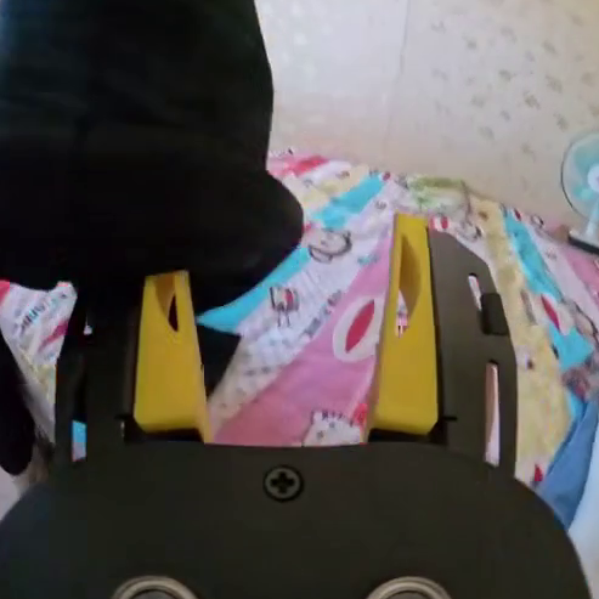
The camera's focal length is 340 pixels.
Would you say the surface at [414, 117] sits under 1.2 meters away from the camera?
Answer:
no
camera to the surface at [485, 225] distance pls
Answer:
128.6 centimeters
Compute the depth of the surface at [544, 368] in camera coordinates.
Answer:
59.9 centimeters
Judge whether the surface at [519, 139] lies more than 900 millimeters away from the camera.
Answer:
yes
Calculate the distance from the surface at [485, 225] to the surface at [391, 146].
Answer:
75.4 centimeters
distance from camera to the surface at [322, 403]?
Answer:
48.6 centimeters
